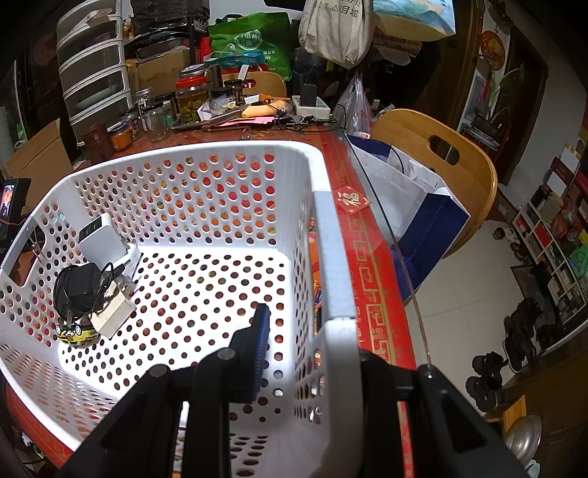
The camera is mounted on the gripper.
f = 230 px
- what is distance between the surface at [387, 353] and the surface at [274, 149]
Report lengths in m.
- around 0.210 m
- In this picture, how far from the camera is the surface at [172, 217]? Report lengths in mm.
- around 215 mm
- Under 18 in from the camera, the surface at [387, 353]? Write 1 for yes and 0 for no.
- 1
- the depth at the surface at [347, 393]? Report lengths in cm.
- around 6.3 cm
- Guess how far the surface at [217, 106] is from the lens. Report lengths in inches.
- around 20.2 in
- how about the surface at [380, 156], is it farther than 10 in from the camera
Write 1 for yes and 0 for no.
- 1
